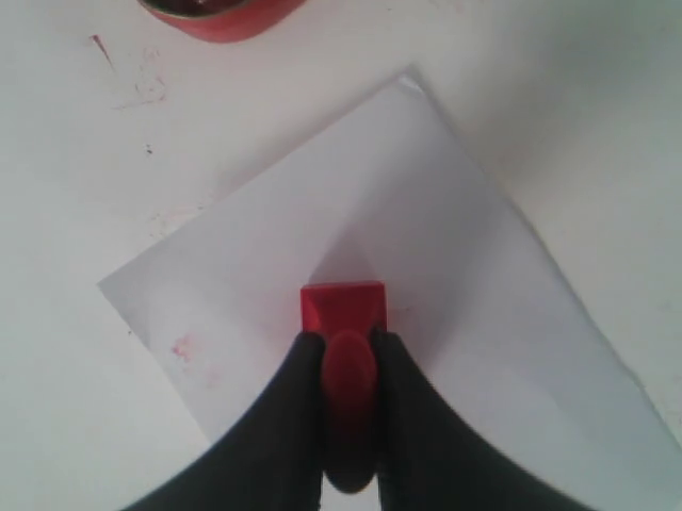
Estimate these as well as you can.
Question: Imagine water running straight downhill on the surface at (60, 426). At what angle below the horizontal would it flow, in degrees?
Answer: 0°

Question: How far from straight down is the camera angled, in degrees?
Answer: 6°

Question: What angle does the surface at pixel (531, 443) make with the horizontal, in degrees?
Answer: 0°

